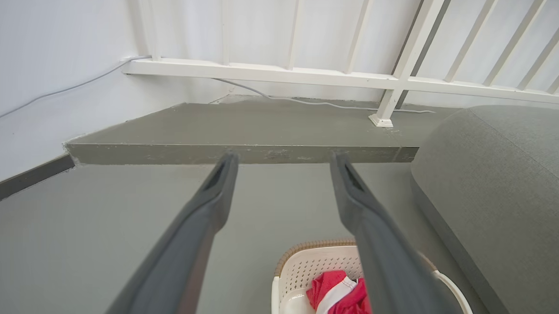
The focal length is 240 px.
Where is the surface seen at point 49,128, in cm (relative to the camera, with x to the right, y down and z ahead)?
(-55.6, -6.9, 53.1)

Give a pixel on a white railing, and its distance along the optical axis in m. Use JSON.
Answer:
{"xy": [305, 73], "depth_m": 0.693}

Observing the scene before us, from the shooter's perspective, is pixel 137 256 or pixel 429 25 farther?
pixel 429 25

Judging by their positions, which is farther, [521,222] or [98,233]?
[98,233]

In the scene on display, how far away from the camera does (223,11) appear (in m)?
0.57

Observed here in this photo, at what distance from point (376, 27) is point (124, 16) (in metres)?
0.83

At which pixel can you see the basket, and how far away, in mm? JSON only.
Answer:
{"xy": [300, 265], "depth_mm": 423}

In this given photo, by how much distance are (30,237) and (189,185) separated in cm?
34.5

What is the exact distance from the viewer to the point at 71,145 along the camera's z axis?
1.915 ft

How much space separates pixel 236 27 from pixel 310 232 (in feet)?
2.34

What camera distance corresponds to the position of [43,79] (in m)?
0.47

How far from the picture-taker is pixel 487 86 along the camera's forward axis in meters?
0.83

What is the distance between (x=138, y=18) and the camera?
559 millimetres

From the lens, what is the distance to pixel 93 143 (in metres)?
0.60

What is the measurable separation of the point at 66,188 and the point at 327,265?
25.84 inches

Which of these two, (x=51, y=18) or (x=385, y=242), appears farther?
(x=51, y=18)

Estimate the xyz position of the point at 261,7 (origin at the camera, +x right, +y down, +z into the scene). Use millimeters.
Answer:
(-60, -513, 773)

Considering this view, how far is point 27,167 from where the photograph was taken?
535 millimetres

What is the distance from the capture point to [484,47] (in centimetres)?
84.3

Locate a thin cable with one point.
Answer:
(306,102)
